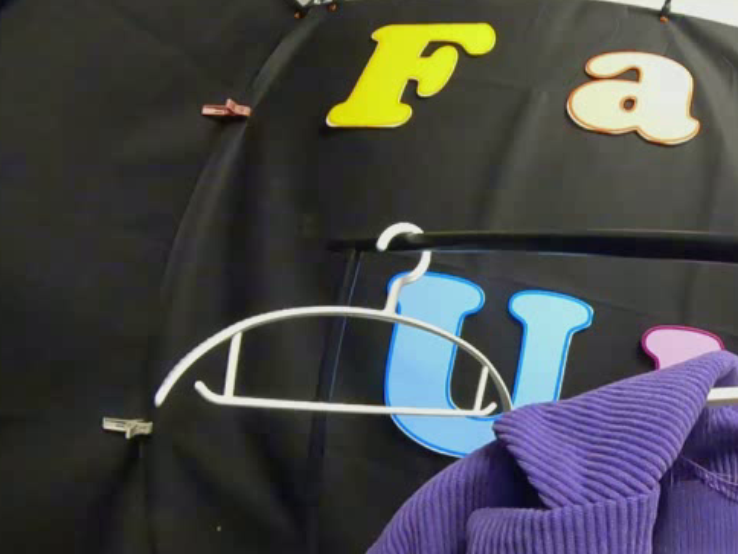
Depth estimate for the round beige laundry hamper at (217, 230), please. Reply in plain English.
There isn't a round beige laundry hamper in this view.

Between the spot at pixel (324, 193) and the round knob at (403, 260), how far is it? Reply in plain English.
This image doesn't seem to have a round knob in it.

